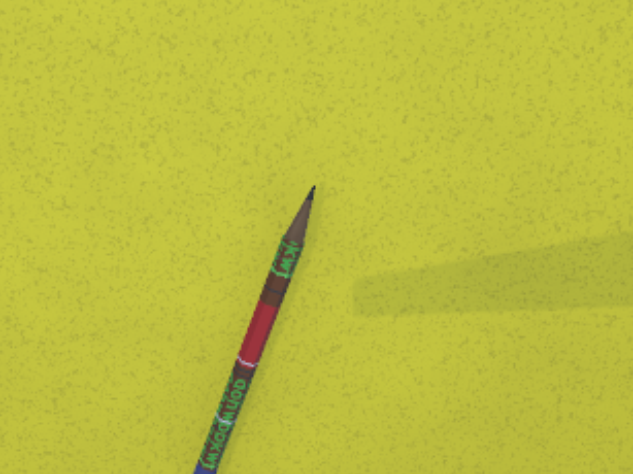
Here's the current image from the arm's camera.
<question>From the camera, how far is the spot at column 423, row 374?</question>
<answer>9.6 inches.</answer>
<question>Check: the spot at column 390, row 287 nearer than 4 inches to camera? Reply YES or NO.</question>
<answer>NO.</answer>
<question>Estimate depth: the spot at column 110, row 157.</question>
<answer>8.3 inches.</answer>
